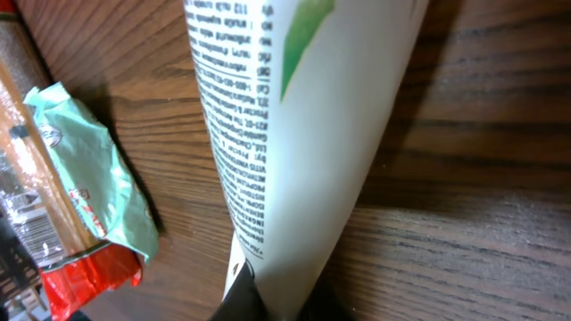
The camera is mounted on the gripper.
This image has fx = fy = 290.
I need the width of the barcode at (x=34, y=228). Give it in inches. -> Probably around 1.0 in.
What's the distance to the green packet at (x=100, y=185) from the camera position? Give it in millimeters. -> The camera is 182 mm from the green packet at (x=100, y=185).
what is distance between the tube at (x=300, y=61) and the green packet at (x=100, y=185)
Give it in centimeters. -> Roughly 18.0 cm in a straight line.
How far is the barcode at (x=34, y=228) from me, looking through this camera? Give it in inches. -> Depth: 8.4 in.
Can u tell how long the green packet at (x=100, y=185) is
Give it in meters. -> close to 0.110 m
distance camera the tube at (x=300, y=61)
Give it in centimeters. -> It's roughly 5.0 cm from the lens.
